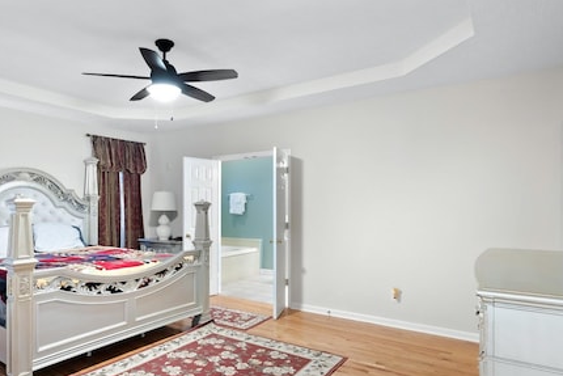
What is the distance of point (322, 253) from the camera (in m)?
4.45

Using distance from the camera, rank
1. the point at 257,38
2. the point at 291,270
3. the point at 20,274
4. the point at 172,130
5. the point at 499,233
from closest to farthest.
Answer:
the point at 20,274
the point at 257,38
the point at 499,233
the point at 291,270
the point at 172,130

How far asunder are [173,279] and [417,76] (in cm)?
288

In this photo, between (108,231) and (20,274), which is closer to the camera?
(20,274)

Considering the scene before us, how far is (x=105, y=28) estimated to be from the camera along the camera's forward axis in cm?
265

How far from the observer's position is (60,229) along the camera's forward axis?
13.7 ft

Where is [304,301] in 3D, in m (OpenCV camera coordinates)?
(0.25, 1.35, 4.52)

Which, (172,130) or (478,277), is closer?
(478,277)

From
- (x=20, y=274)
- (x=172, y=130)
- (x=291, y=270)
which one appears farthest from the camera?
(x=172, y=130)

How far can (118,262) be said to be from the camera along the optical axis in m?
3.26

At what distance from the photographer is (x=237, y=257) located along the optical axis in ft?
20.6

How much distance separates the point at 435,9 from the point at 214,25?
1460mm

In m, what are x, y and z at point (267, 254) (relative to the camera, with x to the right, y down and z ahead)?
(-0.28, 1.22, 6.91)

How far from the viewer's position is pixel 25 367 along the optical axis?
2233 millimetres

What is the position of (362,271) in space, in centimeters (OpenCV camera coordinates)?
(84, 91, 422)

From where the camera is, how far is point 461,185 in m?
3.81

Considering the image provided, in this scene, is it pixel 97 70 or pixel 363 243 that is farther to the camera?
pixel 363 243

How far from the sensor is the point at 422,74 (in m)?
3.59

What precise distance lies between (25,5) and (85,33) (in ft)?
1.50

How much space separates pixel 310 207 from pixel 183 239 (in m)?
1.77

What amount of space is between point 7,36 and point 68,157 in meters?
2.24

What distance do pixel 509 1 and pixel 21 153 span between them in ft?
15.4

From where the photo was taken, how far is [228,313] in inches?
167
